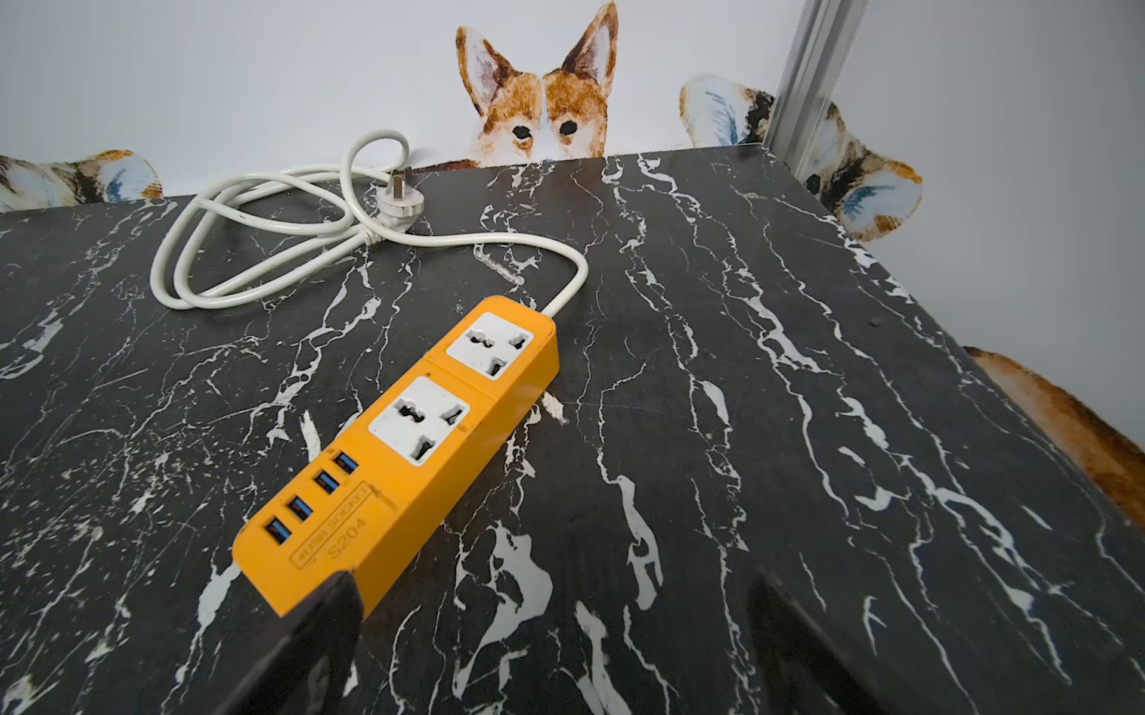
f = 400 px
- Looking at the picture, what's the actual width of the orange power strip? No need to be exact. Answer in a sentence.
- A grasp on the orange power strip requires a jaw opening of about 2 inches.
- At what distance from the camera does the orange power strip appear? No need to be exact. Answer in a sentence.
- Measured from the camera, the orange power strip is 6 inches away.
